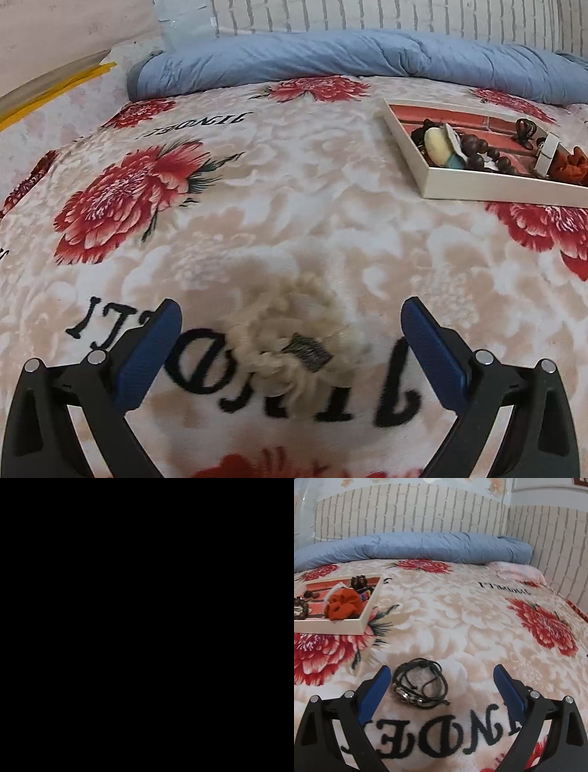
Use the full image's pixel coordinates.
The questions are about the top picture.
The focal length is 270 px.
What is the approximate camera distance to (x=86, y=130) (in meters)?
0.58

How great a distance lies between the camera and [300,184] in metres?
0.27

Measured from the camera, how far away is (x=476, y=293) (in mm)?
160

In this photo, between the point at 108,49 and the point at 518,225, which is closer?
the point at 518,225

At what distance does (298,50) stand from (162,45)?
71.3 cm

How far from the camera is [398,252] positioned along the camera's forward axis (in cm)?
19.5

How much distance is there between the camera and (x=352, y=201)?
24.2 centimetres

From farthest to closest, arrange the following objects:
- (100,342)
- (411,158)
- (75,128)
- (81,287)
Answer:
(75,128) → (411,158) → (81,287) → (100,342)

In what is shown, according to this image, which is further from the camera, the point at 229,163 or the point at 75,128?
the point at 75,128

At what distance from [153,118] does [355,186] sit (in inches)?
24.88

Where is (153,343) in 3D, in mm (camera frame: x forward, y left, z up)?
(82, 50, -39)

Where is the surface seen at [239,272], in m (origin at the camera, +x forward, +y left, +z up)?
(0.197, 0.041, -0.025)

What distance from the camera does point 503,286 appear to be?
159 mm

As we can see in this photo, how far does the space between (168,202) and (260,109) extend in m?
0.32

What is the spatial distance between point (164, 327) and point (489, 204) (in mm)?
292

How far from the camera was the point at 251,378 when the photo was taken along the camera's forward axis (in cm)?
13.9

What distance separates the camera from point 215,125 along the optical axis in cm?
44.6

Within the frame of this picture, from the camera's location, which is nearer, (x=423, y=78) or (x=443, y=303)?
(x=443, y=303)

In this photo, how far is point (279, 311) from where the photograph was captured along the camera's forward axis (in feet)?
0.53

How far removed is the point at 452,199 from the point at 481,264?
0.08 metres

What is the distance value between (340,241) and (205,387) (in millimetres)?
143

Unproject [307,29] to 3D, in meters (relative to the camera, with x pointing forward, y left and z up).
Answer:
(0.888, -0.064, 0.894)

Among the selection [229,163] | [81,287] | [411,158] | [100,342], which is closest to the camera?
[100,342]
